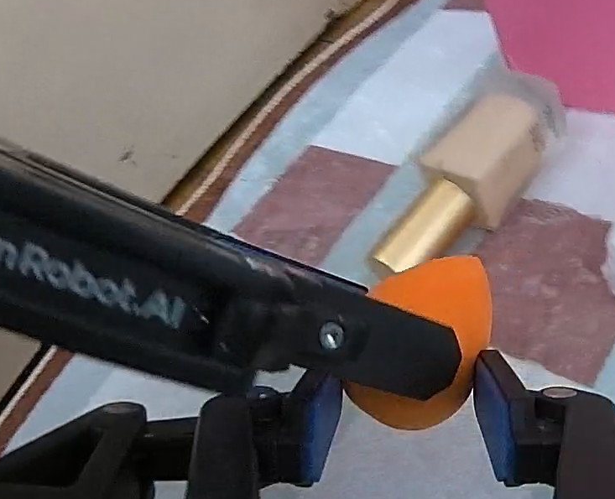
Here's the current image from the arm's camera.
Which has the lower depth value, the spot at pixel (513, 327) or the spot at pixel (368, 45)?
The spot at pixel (513, 327).
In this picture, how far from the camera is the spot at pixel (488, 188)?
9.4 inches.
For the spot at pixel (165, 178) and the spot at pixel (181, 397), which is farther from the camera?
The spot at pixel (165, 178).
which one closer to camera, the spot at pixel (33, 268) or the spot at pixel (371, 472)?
The spot at pixel (33, 268).
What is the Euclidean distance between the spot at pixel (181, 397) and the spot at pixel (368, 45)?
10.0 inches.
